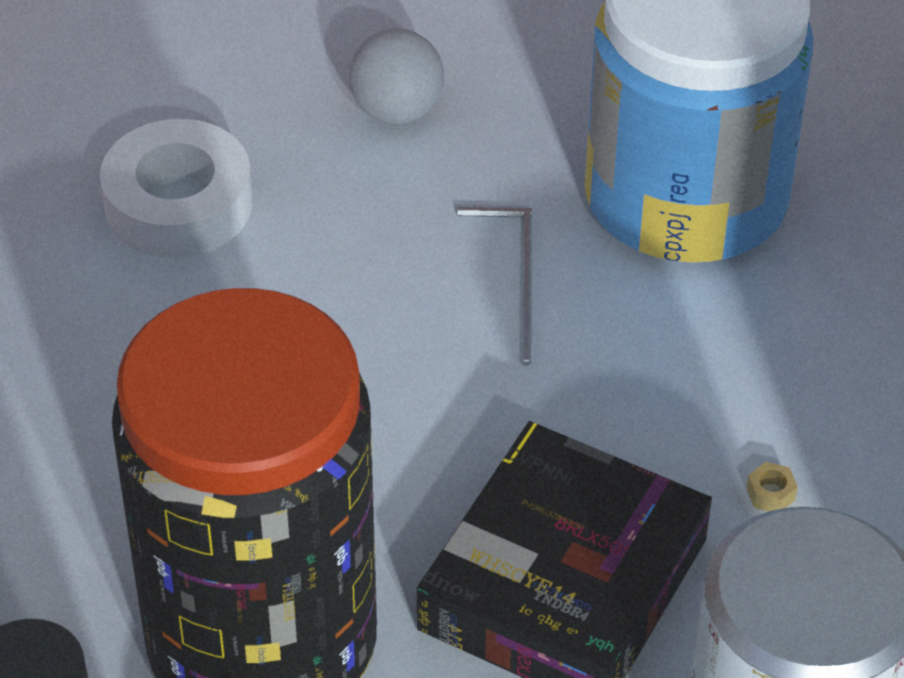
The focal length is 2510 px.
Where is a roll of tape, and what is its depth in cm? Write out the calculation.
Position in the image: (180, 217)
Endpoints: (103, 198), (251, 177)
Apparent size = sqrt((251 - 103)^2 + (198 - 177)^2) = 149 px
True size ≈ 6.0 cm
Distance from the camera = focal length * true size / apparent size = 2510 * 6.0 / 149 = 101.1 cm
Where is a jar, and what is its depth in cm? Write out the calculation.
Position in the image: (248, 489)
Endpoints: (121, 488), (372, 480)
Apparent size = sqrt((372 - 121)^2 + (488 - 480)^2) = 251 px
True size ≈ 7.9 cm
Distance from the camera = focal length * true size / apparent size = 2510 * 7.9 / 251 = 79.0 cm
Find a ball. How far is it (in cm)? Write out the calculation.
Position in the image: (396, 76)
Endpoints: (396, 28), (396, 123)
Apparent size = 123 - 28 = 95 px
True size ≈ 3.9 cm
Distance from the camera = focal length * true size / apparent size = 2510 * 3.9 / 95 = 103.0 cm
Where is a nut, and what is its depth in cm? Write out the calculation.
Position in the image: (774, 477)
Endpoints: (749, 495), (793, 477)
Apparent size = sqrt((793 - 749)^2 + (495 - 477)^2) = 48 px
True size ≈ 1.8 cm
Distance from the camera = focal length * true size / apparent size = 2510 * 1.8 / 48 = 94.1 cm
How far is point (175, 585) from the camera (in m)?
0.803
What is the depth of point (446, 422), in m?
0.953
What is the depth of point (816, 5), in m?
1.110
